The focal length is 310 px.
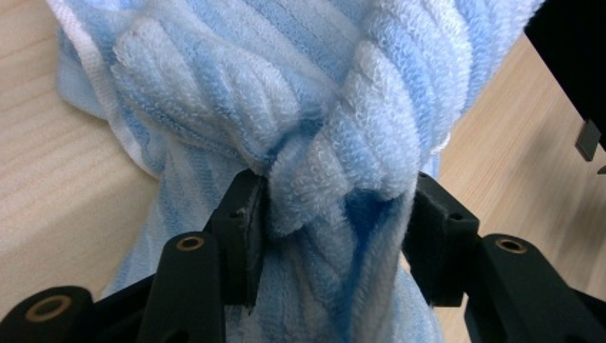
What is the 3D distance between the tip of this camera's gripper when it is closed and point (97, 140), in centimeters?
9.4

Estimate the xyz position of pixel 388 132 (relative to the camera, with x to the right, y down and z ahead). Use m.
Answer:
(0.019, -0.009, 0.070)

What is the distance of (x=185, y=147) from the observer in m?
0.11

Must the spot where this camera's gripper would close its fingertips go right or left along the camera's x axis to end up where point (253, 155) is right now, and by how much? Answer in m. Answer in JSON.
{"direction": "left", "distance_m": 0.024}

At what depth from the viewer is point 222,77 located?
8.5 centimetres

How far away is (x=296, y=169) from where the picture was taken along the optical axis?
8.2 cm

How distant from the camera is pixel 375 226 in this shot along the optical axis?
0.274 ft

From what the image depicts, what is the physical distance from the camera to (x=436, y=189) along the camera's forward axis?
0.08 meters

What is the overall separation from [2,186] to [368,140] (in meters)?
0.13

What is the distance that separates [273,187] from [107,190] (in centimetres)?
7.6

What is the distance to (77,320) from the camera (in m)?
0.05

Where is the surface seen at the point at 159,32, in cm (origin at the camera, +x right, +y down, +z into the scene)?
(-4.1, -4.0, 8.8)

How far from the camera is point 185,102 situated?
0.09 m

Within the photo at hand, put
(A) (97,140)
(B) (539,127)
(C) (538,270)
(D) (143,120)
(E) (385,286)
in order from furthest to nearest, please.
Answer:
(B) (539,127)
(A) (97,140)
(D) (143,120)
(E) (385,286)
(C) (538,270)

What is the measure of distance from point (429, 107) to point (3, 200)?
140 mm

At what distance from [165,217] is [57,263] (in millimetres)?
44

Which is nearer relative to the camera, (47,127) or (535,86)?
(47,127)

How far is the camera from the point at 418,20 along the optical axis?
6.6cm

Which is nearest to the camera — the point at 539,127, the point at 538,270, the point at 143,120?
the point at 538,270

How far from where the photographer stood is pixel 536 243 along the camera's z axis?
8.97 inches

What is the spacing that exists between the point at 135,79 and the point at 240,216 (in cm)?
5.4

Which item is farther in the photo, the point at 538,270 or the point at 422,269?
the point at 422,269

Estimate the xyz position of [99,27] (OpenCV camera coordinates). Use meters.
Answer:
(-0.061, -0.043, 0.093)

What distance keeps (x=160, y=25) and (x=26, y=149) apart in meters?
0.07

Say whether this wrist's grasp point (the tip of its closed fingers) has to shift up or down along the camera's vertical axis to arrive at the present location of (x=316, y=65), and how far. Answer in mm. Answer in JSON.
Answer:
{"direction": "up", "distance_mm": 40}

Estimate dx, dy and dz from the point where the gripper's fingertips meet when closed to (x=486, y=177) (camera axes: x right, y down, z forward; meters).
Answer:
(0.122, -0.003, 0.107)

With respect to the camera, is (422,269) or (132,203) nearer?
(422,269)
